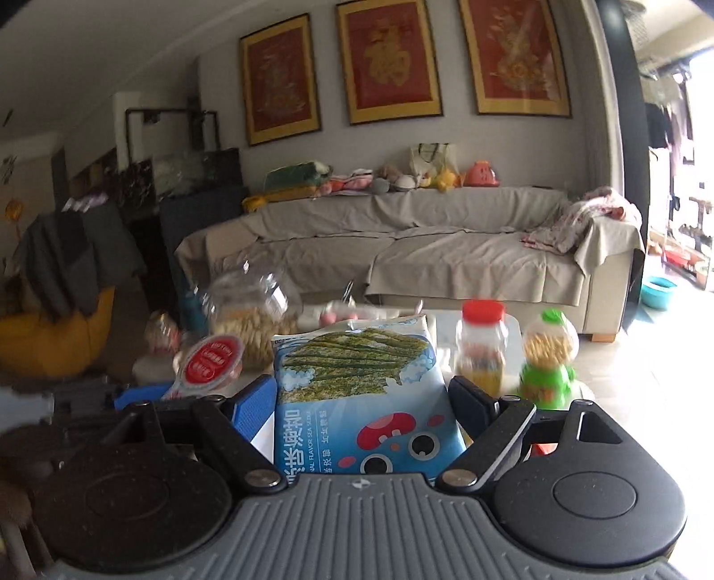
### the surface at (326, 148) vs the surface at (177, 186), which is further away
Use a full sentence.
Checking the surface at (326, 148) against the surface at (177, 186), the farther from the camera turns out to be the surface at (326, 148).

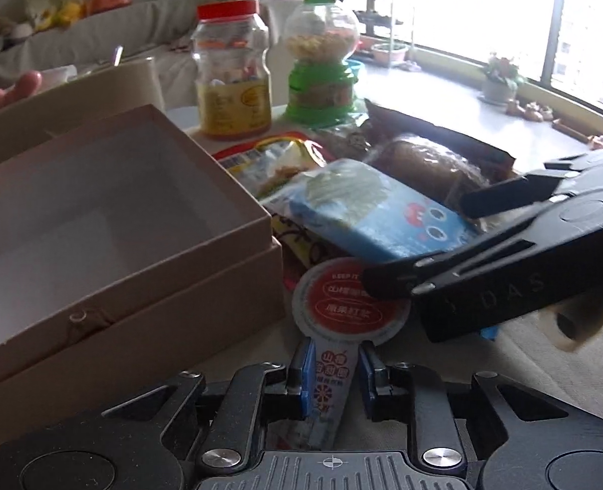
### the surface at (306, 370) vs the surface at (500, 17), which is further away
Use a full sentence.
Checking the surface at (306, 370) against the surface at (500, 17), the farther from the camera turns out to be the surface at (500, 17).

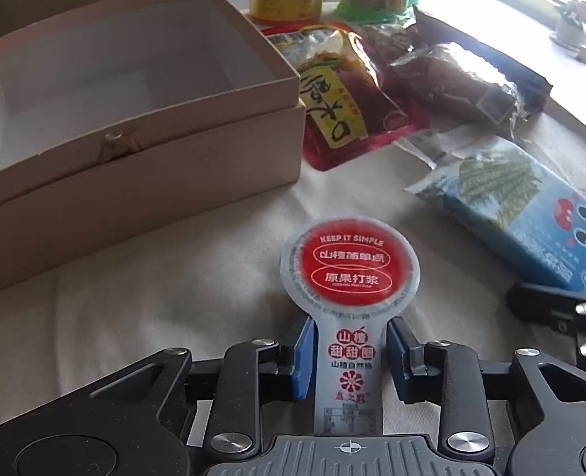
### the surface at (313, 264) vs the surface at (415, 378), which is further away
Use a full sentence.
Checking the surface at (313, 264) against the surface at (415, 378), the farther from the camera turns out to be the surface at (313, 264).

